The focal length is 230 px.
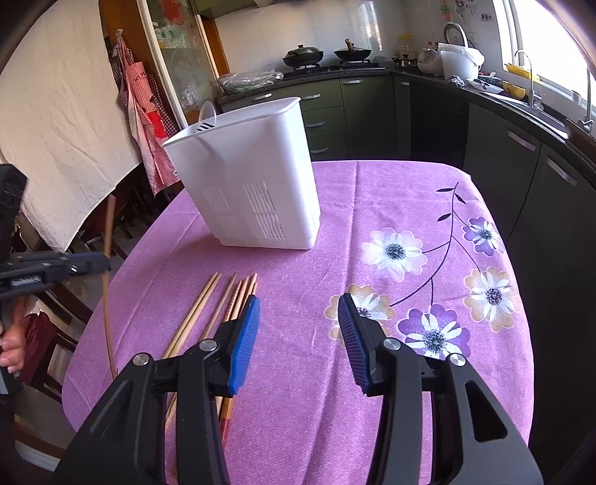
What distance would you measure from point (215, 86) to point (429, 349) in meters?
1.918

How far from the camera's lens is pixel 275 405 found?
0.153m

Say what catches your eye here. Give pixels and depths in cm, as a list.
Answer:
- holder (253, 175): 19.7 cm
- loose chopsticks (224, 302): 23.6 cm

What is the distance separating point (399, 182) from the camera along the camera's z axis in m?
0.317

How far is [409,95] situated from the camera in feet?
3.487

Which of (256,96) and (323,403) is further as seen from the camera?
(256,96)

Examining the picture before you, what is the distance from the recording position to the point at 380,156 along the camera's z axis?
5.573 feet

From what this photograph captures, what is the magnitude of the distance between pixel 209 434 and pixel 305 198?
20.0 centimetres

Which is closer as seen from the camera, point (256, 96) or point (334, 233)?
point (334, 233)

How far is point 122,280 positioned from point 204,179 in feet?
0.836

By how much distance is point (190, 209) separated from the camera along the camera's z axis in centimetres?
40.4

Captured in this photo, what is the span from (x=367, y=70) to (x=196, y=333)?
5.706 ft

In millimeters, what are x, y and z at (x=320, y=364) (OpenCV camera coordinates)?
(20, 97, 171)

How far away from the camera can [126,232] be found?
1.837 metres

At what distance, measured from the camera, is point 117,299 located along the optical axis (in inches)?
10.92

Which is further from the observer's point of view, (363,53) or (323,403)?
(363,53)

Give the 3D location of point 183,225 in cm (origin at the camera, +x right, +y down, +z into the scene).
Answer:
(-19.8, -3.7, 36.9)

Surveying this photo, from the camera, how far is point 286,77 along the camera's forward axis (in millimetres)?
1414
